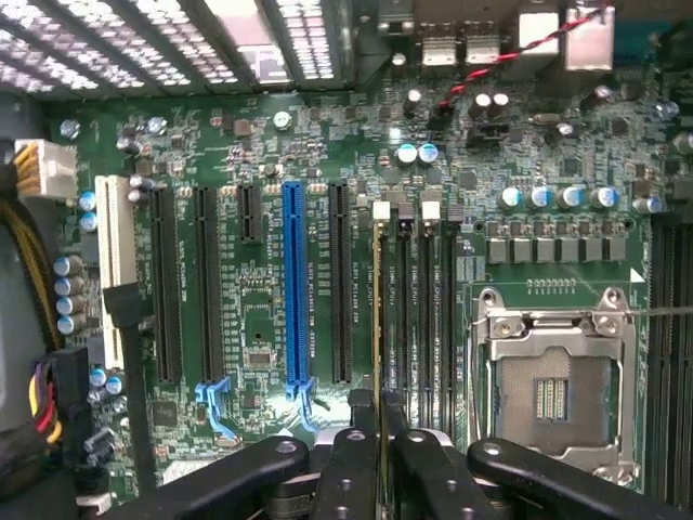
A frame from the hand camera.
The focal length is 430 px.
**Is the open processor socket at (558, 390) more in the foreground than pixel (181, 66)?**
Nope

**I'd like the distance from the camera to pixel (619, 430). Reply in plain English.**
About 191 mm.

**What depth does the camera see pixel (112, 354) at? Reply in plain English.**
Pixel (112, 354) sits about 189 mm away.

